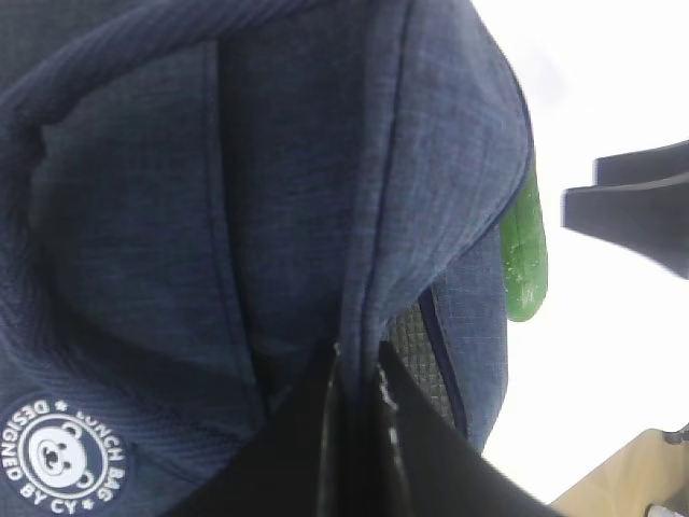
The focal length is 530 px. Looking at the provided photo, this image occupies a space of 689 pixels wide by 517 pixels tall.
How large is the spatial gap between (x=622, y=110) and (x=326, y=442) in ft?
1.808

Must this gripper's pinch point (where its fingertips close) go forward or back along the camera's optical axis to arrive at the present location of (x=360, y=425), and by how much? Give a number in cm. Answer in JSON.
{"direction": "back", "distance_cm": 2.4}

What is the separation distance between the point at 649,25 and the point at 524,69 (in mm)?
205

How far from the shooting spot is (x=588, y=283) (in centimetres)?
49.4

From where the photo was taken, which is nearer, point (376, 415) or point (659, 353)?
point (376, 415)

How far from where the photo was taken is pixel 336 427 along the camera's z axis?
0.268ft

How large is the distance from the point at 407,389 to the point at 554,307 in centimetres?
41.8

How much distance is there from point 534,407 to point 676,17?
453 millimetres

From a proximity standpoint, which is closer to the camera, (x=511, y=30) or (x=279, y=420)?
(x=279, y=420)

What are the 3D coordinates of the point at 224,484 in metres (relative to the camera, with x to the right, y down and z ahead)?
(-0.015, 0.030, 0.067)

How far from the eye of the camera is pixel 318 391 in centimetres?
9.2

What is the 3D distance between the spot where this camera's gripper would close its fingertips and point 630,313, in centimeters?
49.3

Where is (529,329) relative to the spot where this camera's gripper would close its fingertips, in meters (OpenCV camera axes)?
(0.156, 0.044, 0.335)

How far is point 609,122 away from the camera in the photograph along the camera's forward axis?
0.517 m

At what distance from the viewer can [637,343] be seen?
529mm

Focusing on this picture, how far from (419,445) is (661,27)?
2.107 feet

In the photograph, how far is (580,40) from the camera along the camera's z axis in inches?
19.61

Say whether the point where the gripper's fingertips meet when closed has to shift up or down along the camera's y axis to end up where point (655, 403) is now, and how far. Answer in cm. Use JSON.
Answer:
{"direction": "down", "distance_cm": 13.2}

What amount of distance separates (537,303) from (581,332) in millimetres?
86

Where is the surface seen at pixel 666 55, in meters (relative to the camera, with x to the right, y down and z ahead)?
(0.344, -0.198, 0.570)

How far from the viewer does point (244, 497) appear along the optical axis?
6.4cm

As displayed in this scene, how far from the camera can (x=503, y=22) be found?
17.52 inches

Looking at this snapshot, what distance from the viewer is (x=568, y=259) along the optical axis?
48.0 centimetres

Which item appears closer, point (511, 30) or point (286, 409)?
point (286, 409)

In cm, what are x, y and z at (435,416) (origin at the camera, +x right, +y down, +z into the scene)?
(1.5, 2.8, 8.6)
